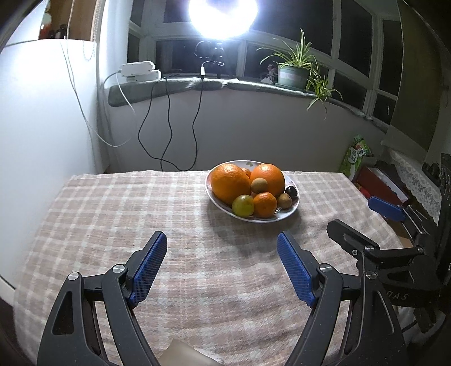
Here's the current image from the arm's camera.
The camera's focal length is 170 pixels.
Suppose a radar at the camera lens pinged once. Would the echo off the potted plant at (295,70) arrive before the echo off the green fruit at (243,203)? No
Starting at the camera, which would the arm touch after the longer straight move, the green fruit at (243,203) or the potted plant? The potted plant
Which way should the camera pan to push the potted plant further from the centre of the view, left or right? Left
